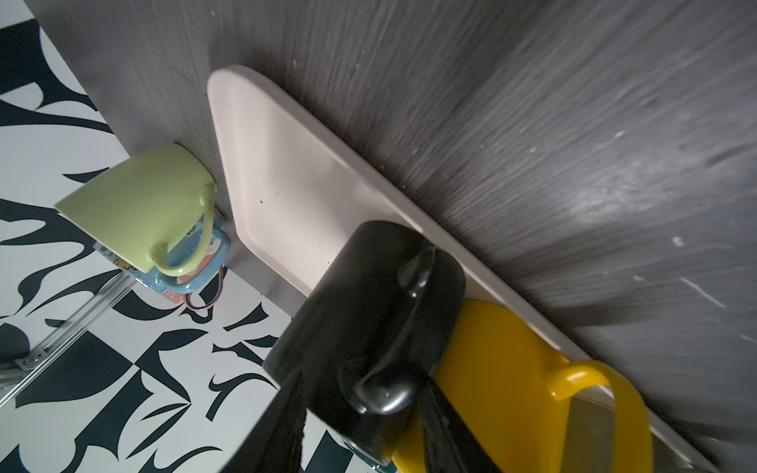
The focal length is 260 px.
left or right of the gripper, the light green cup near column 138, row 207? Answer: Left.
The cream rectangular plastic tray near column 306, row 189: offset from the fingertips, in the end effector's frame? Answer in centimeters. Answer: Left: 3.7 centimeters, up: 3.2 centimeters and forward: 12.0 centimeters.
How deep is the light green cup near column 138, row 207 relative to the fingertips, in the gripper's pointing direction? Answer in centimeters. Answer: 15.5 centimeters.
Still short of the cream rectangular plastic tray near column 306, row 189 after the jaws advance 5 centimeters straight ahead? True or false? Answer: True.
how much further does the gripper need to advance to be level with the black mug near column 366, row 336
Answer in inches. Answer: 1.1 inches.
